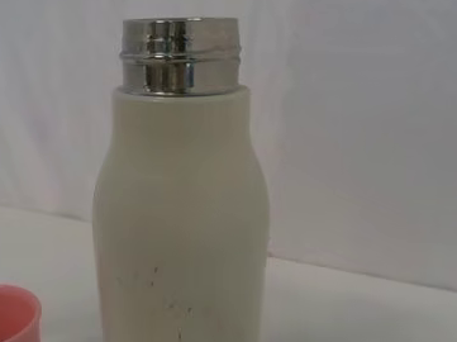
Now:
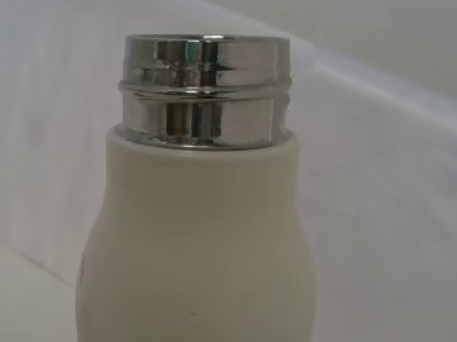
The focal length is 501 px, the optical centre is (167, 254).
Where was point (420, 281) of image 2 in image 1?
out of view
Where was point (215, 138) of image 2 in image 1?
moved
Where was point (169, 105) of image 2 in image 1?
moved
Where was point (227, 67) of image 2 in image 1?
moved
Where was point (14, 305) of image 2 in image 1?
hidden
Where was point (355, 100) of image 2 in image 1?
out of view
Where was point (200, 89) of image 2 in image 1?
moved
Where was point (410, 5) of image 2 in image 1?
out of view
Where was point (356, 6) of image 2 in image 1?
out of view
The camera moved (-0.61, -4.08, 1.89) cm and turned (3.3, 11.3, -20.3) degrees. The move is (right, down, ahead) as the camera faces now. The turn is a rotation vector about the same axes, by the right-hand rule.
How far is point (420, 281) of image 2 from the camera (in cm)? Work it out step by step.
In image 1: out of view, so can't triangulate
Depth by eye ~ 38.7 cm
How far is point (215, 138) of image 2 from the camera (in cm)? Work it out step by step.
In image 1: it moved, so can't triangulate
Depth by eye ~ 10.3 cm
